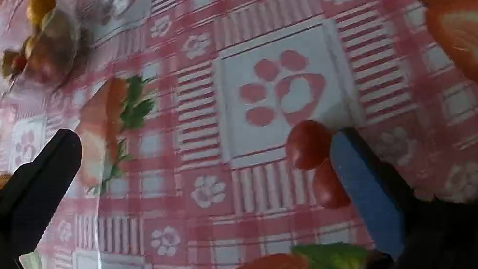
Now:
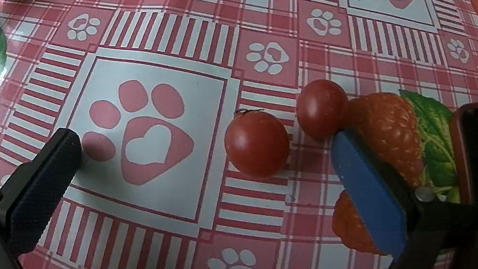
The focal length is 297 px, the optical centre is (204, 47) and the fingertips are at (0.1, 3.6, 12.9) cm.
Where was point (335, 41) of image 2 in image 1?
[219, 210]
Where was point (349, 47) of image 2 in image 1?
[232, 213]
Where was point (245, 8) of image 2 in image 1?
[144, 197]
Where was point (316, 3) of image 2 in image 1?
[198, 169]
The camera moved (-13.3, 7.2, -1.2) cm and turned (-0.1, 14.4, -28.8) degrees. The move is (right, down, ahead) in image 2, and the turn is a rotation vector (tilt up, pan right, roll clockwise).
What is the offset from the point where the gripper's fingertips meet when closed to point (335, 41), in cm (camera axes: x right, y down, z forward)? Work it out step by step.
In image 1: (219, 210)
Lens distortion: large, but it has little effect on this depth
With the camera's turn undone = (219, 210) rotated by (0.1, -14.4, 28.8) degrees = (61, 185)
Parallax in x = 61 - 335 = -274 px
Pixels from centre = 61 - 204 = -143 px
Depth = (focal length × move right - pixels from centre × move ahead) / parallax = (297 × (-13.3) - (-143) × (-1.2)) / (-274) = (-3950.1 - 171.6) / (-274) = -4121.7 / (-274) = 15.0 cm
Right of the camera ≈ 7.1 cm
Down from the camera ≈ -0.3 cm
Offset = (right, down, depth) - fingertips = (7.1, -0.3, 15.0) - (0.1, 3.6, 12.9) = (7.0, -3.9, 2.1) cm
Is that point where the fingertips would close? no
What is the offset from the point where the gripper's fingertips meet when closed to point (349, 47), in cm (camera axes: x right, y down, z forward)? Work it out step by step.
In image 1: (232, 213)
Lens distortion: large, but it has little effect on this depth
With the camera's turn undone = (232, 213) rotated by (0.1, -14.4, 28.8) degrees = (72, 193)
Parallax in x = 72 - 349 = -277 px
Pixels from centre = 72 - 204 = -132 px
Depth = (focal length × move right - pixels from centre × move ahead) / parallax = (297 × (-13.3) - (-132) × (-1.2)) / (-277) = (-3950.1 - 158.4) / (-277) = -4108.5 / (-277) = 14.8 cm
Right of the camera ≈ 7.9 cm
Down from the camera ≈ 0.0 cm
Offset = (right, down, depth) - fingertips = (7.9, 0.0, 14.8) - (0.1, 3.6, 12.9) = (7.8, -3.6, 1.9) cm
Is that point where the fingertips would close? no
